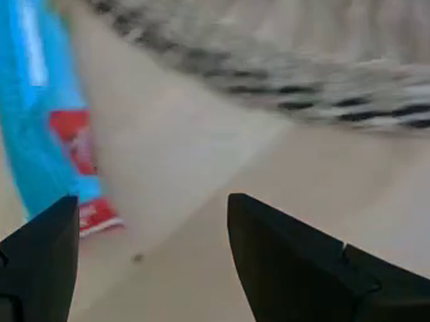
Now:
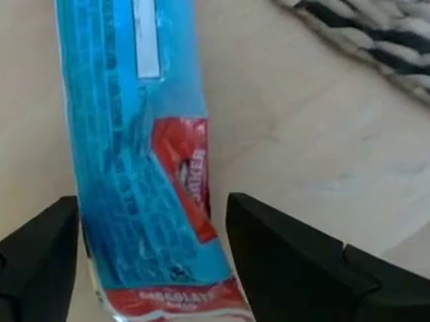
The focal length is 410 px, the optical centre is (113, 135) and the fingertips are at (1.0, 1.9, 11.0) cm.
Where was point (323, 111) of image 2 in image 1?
[162, 106]
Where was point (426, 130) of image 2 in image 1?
[229, 111]
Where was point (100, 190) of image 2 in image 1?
[19, 158]
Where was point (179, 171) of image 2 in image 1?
[69, 143]
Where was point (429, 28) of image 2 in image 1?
[218, 45]
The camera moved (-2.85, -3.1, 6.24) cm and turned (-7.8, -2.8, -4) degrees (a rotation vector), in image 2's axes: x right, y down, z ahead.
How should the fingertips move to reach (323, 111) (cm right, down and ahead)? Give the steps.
Match in image 1: (162, 106)
Lens distortion: small
Corrected for the turn = (162, 106) rotated by (7.8, 2.8, 4) degrees = (188, 53)
Parallax in x = 188 - 323 = -135 px
Pixels from centre = 188 - 113 = 75 px
Depth = (focal length · move right - pixels from centre · move ahead) / parallax = (410 · (-2.85) - 75 · 6.24) / (-135) = (-1168.5 - 468) / (-135) = -1636.5 / (-135) = 12.1 cm
Right of the camera = (x - centre x) · depth / focal length = (323 - 113) · 12.1 / 410 = 6.2 cm
Down from the camera = (y - centre y) · depth / focal length = (111 - 135) · 12.1 / 410 = -0.7 cm
From the fingertips = (right, down, depth) - fingertips = (6.2, -0.7, 12.1) - (1.0, 1.9, 11.0) = (5.2, -2.6, 1.1) cm
Between the fingers? no
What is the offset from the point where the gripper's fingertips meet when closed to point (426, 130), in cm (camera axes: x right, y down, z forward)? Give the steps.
Match in image 1: (229, 111)
Lens distortion: small
Corrected for the turn = (229, 111) rotated by (7.8, 2.8, 4) degrees = (256, 63)
Parallax in x = 256 - 426 = -170 px
Pixels from centre = 256 - 113 = 143 px
Depth = (focal length · move right - pixels from centre · move ahead) / parallax = (410 · (-2.85) - 143 · 6.24) / (-170) = (-1168.5 - 892.32) / (-170) = -2060.82 / (-170) = 12.1 cm
Right of the camera ≈ 9.4 cm
Down from the camera ≈ -0.1 cm
From the fingertips = (right, down, depth) - fingertips = (9.4, -0.1, 12.1) - (1.0, 1.9, 11.0) = (8.4, -2.0, 1.1) cm
Between the fingers? no
